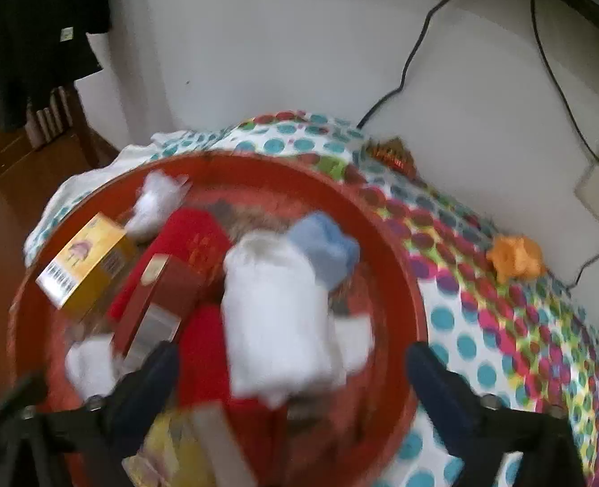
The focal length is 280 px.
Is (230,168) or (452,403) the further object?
(230,168)

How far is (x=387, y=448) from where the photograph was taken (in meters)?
0.113

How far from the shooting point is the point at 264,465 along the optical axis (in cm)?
11.3

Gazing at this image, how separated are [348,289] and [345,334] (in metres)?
0.062

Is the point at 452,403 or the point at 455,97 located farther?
the point at 455,97

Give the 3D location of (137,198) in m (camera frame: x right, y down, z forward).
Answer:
(-0.170, -0.051, 0.254)

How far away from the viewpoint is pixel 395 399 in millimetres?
143

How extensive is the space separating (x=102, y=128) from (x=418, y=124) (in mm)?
1696

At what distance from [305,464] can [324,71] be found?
44.2 cm

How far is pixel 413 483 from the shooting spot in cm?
12.3

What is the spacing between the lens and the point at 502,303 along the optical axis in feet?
0.746

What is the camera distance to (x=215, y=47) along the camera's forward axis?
0.428m

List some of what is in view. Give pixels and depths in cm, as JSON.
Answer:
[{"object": "red tray", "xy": [397, 270], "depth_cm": 19.6}, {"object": "white roll", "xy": [276, 315], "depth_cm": 11.0}, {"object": "little orange toy", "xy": [514, 257], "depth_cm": 22.1}]

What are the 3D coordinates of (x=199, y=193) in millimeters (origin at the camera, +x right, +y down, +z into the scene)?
(-105, -55, 275)

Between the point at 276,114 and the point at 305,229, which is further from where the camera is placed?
the point at 276,114

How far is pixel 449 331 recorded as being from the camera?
0.204 meters

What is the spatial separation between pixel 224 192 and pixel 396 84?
25.0 cm

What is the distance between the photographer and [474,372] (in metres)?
0.180
